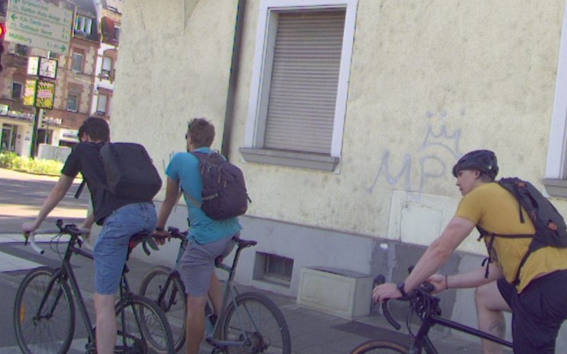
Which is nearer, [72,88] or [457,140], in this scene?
[457,140]

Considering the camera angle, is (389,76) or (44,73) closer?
(389,76)

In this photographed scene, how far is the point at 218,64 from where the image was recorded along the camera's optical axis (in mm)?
9486

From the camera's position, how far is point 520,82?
22.3ft

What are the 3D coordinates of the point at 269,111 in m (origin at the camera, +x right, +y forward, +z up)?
(-0.15, 9.06, 0.82)

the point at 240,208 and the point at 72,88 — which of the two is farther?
the point at 72,88

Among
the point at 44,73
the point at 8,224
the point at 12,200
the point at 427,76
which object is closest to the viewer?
the point at 427,76

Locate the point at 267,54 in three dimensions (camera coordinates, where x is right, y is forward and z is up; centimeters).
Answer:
(-18, 903, 151)

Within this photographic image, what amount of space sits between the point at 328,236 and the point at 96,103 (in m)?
65.1

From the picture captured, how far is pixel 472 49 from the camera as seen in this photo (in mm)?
7161

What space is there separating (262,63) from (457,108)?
9.39 feet

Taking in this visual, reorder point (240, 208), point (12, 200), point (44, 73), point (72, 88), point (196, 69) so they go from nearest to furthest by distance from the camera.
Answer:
point (240, 208) < point (196, 69) < point (12, 200) < point (44, 73) < point (72, 88)

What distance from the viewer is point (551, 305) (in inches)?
128

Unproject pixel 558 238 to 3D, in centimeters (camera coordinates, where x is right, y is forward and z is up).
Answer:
(140, 336, -30)

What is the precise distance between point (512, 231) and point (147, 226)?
7.54ft

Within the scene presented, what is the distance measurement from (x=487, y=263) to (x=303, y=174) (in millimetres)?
4781

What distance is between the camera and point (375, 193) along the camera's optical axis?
780cm

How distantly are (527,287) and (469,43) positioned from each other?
14.3 ft

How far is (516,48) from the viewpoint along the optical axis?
6.82 m

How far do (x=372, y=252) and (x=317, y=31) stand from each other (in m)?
2.80

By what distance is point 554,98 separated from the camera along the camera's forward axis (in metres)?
6.54

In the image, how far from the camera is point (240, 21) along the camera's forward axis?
912 cm

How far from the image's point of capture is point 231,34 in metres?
9.39
